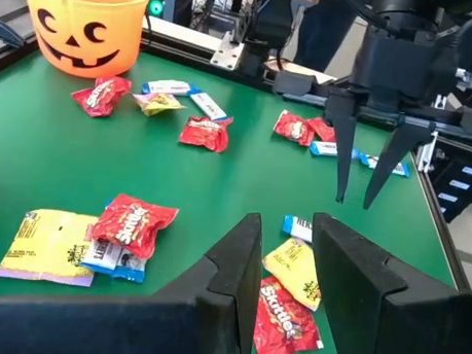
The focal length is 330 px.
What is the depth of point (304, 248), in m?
0.416
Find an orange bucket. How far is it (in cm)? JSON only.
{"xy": [87, 14], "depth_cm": 46.2}
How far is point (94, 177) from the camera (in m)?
0.411
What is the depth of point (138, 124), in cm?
50.7
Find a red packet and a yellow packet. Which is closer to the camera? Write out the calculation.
Red packet: at (97, 100), depth ≈ 48.9 cm
Yellow packet: at (50, 242), depth ≈ 32.7 cm
Comparison: 32.7 < 48.9
Closer to the camera: yellow packet
